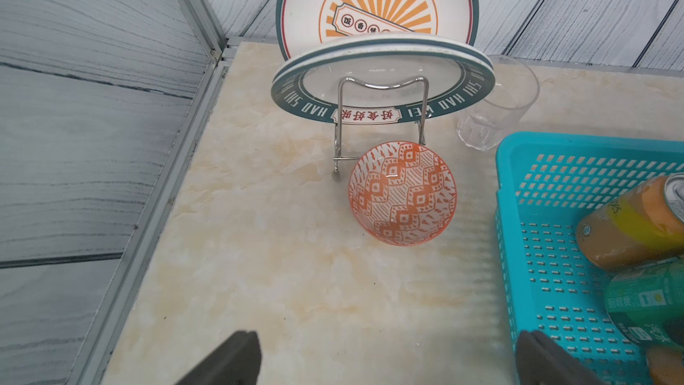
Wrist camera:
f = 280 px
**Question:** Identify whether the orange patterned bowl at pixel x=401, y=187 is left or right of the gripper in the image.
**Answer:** right

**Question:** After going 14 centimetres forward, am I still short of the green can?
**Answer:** no

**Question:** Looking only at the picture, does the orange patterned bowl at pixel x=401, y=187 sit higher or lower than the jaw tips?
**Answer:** higher

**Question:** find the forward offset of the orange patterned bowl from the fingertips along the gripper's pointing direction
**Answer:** about 24.0 centimetres

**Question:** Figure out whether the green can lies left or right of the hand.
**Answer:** right

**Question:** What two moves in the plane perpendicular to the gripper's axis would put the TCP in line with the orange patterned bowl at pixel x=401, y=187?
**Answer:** 2.7 centimetres to the right; 7.5 centimetres down

